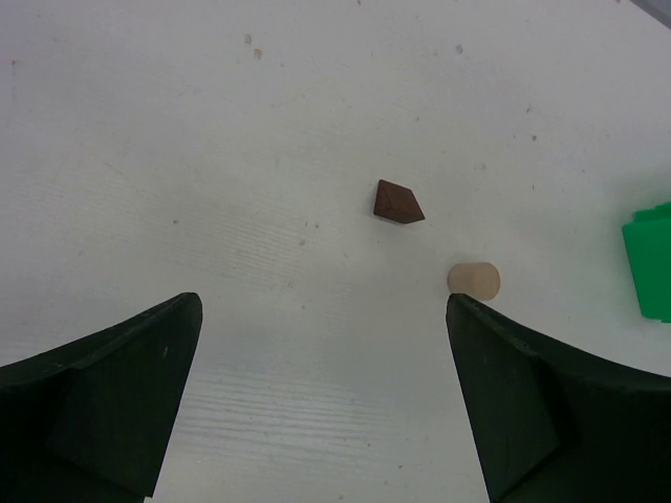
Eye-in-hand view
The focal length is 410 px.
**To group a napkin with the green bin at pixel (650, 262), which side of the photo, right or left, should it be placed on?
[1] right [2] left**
1

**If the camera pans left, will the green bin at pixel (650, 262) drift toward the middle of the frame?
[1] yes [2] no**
2

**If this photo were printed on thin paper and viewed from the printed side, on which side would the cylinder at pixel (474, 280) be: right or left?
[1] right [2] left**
1

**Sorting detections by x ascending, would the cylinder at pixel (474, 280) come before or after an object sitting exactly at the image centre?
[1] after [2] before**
1

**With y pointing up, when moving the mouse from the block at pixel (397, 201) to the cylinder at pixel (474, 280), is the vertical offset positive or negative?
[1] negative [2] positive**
1

